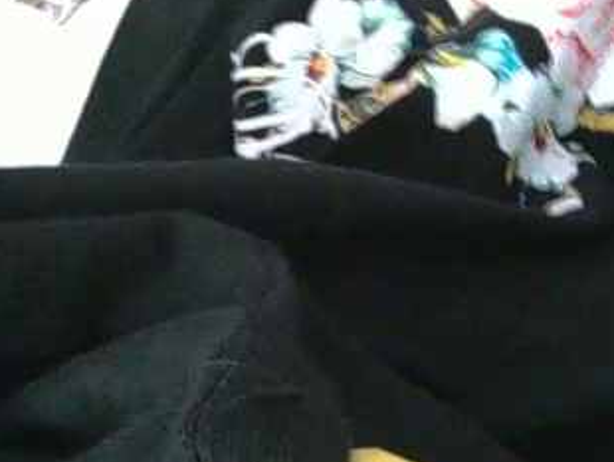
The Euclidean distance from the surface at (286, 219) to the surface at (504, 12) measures 3.8 in.
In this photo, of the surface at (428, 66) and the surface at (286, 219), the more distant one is the surface at (428, 66).
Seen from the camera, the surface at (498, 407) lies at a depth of 8.1 in.
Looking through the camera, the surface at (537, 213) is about 8.5 in away.
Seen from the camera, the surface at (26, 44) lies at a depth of 20.7 in.
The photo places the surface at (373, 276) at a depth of 8.3 in.
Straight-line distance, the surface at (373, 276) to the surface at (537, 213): 2.0 in.
